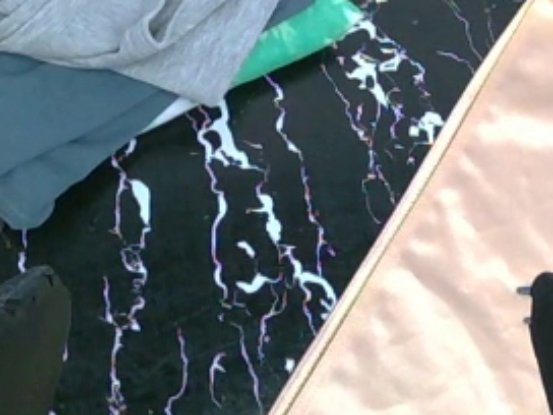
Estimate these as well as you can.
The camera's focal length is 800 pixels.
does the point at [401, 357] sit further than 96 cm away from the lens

No.

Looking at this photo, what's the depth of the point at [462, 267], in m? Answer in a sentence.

From where the picture was taken, the point at [462, 267] is about 0.456 m away.

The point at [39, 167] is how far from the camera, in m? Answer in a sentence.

Relative to the camera, the point at [39, 167] sits at a depth of 0.405 m.

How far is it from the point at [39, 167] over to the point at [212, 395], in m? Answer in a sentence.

The real-world distance between the point at [39, 167] and the point at [212, 395] is approximately 0.146 m.

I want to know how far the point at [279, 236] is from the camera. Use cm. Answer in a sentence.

The point at [279, 236] has a depth from the camera of 44.8 cm.

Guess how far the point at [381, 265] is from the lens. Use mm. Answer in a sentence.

The z-distance from the camera to the point at [381, 265] is 450 mm.

